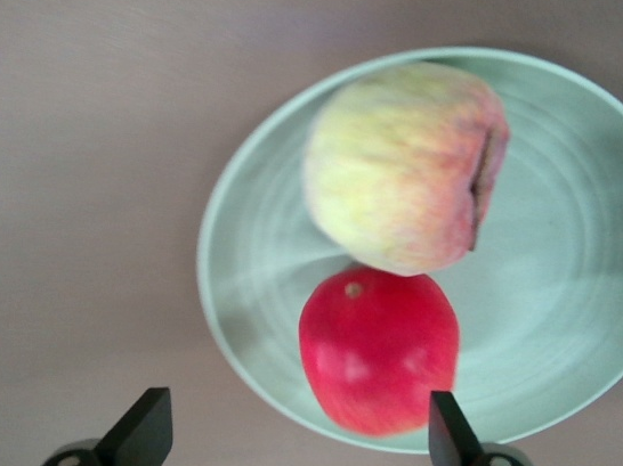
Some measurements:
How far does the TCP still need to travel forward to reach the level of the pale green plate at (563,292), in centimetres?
6.7
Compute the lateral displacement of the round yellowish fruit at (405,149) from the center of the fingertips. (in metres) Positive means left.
-0.032
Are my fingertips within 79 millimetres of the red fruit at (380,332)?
Yes
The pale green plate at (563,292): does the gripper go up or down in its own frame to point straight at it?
up
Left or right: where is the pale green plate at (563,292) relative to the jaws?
right
